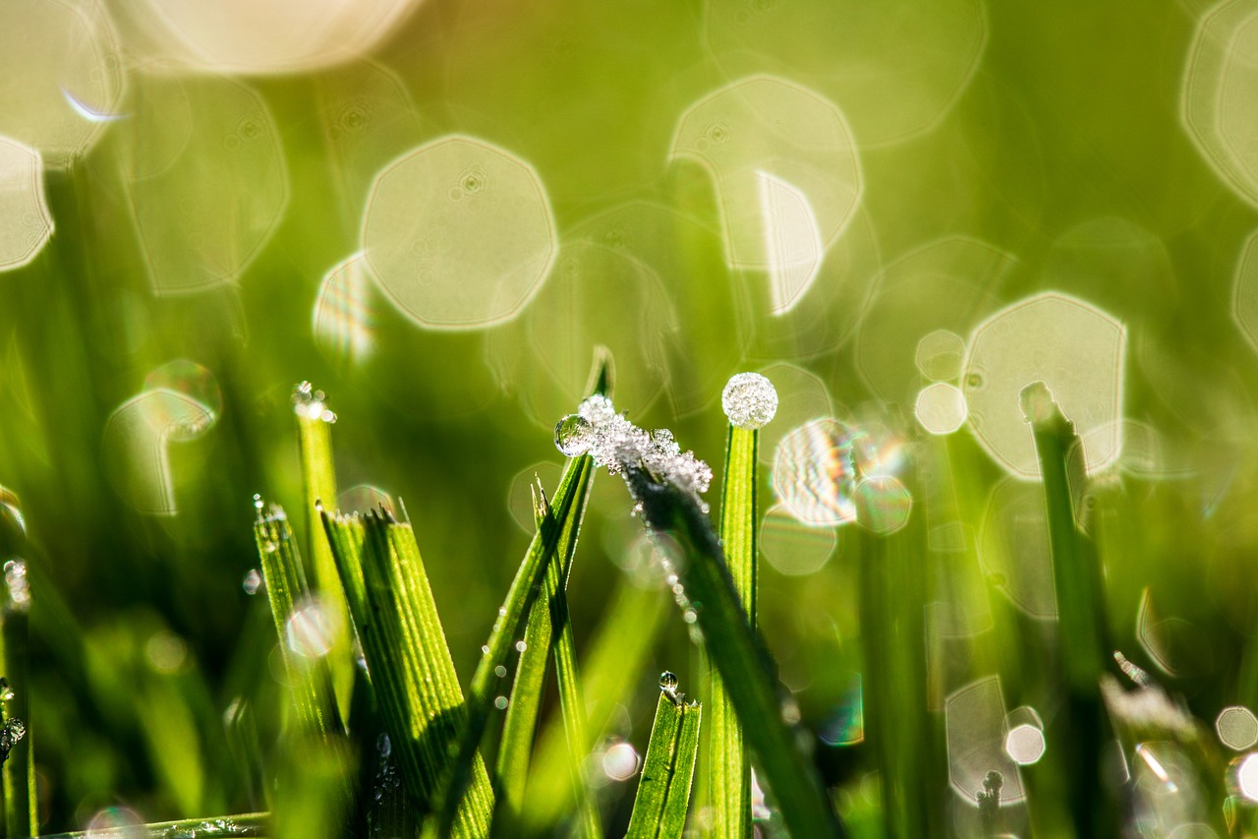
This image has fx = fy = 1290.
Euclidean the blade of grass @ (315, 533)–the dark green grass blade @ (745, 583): 3.3 cm
